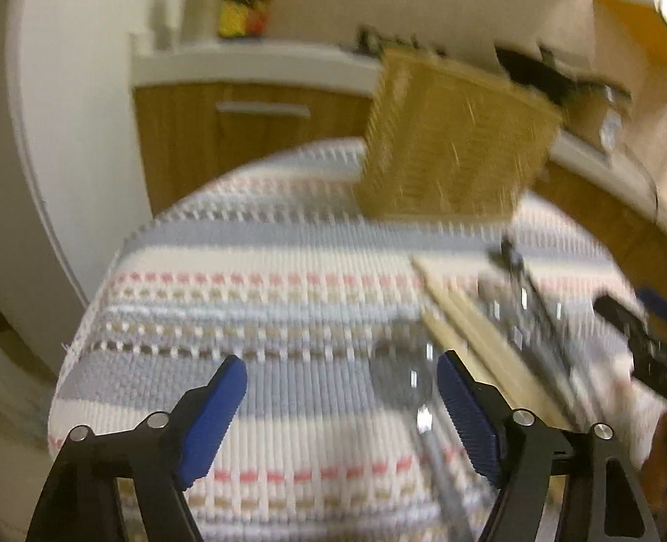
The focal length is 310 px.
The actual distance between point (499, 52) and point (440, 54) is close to 212 millimetres.
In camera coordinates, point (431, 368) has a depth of 175 millimetres.
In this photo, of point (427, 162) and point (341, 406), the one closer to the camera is point (341, 406).
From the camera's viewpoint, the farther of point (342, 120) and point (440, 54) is point (440, 54).
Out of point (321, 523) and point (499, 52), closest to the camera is point (321, 523).
